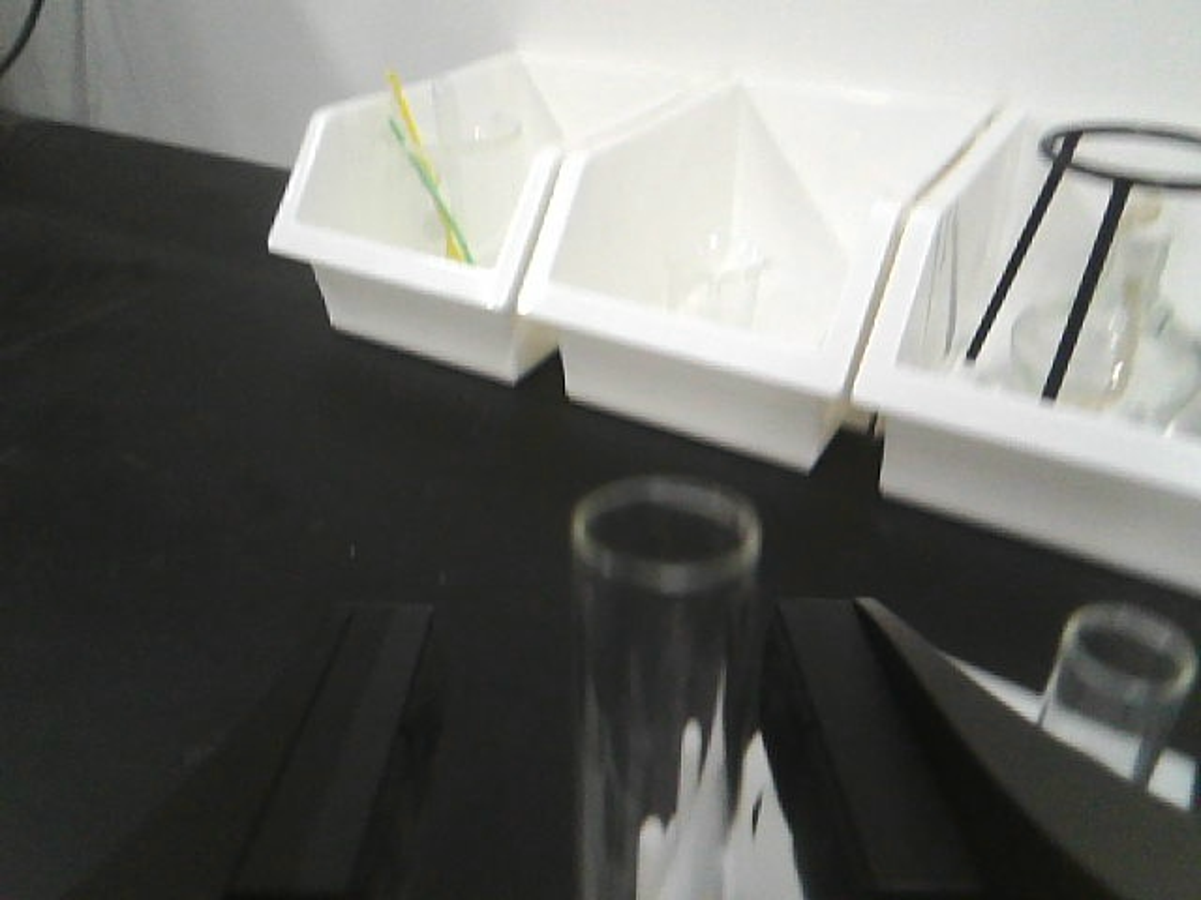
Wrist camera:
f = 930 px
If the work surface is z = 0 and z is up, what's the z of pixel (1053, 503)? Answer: 2.1 centimetres
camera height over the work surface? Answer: 23.6 centimetres
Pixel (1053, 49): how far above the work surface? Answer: 14.5 centimetres
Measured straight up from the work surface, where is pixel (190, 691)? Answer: 0.0 centimetres
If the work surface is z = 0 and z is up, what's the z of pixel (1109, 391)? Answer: 4.0 centimetres
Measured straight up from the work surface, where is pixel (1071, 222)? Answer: 9.4 centimetres
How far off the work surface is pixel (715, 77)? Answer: 11.6 centimetres
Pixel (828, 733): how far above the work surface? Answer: 16.5 centimetres
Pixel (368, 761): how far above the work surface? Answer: 16.6 centimetres
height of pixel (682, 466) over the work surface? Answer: 0.0 centimetres
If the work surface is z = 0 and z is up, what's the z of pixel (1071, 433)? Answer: 6.1 centimetres
